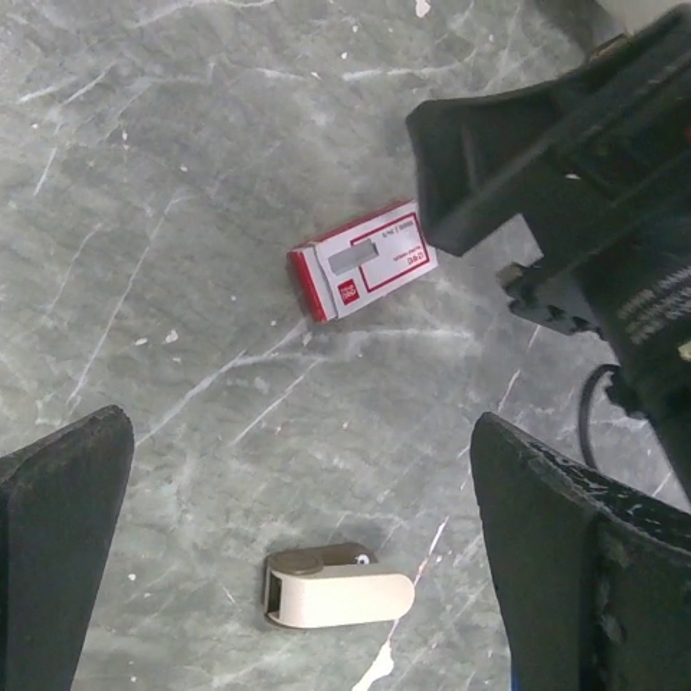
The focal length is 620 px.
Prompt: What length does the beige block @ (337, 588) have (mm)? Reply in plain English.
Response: Probably 67 millimeters.

